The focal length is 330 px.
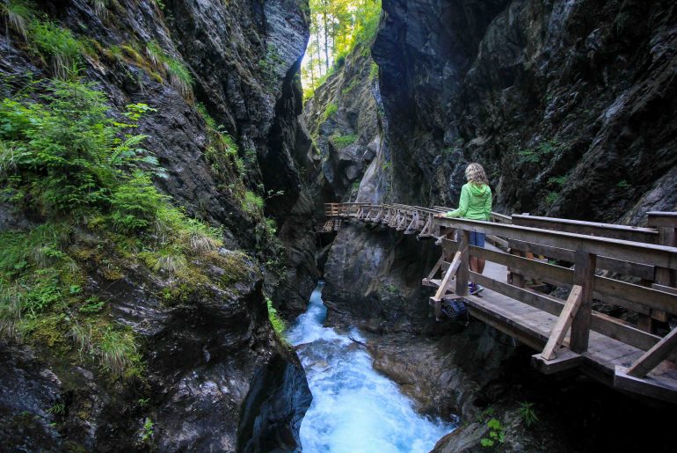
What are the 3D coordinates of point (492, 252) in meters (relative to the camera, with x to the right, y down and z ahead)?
(1.93, 0.33, 4.14)

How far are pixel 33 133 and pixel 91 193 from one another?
2.65 ft

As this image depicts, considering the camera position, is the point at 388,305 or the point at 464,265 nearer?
the point at 464,265

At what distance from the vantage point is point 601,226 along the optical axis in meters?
4.06

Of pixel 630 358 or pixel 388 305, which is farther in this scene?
pixel 388 305

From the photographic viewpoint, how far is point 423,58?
15188 mm

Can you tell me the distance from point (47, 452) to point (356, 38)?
1352 inches

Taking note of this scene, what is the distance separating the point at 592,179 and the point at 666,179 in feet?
5.11

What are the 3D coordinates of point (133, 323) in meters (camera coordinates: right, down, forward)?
(-2.07, 0.98, 3.34)

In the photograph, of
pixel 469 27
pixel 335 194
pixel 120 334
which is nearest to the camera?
pixel 120 334

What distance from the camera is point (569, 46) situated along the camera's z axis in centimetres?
849

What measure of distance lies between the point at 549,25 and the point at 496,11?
3658 millimetres

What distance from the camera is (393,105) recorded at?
743 inches

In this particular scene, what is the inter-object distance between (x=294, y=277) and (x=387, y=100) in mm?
11328

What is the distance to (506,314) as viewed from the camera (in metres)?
3.91

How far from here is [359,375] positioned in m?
11.2

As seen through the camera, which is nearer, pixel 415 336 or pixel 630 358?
pixel 630 358

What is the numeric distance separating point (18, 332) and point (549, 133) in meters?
10.8

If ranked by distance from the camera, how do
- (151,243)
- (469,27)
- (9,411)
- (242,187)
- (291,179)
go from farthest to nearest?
(291,179), (469,27), (242,187), (151,243), (9,411)

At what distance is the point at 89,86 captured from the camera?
4.78 m

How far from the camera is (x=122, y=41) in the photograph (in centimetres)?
608

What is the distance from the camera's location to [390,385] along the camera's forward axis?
34.6 feet

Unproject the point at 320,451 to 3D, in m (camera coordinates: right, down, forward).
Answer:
(-0.42, 5.21, 7.68)
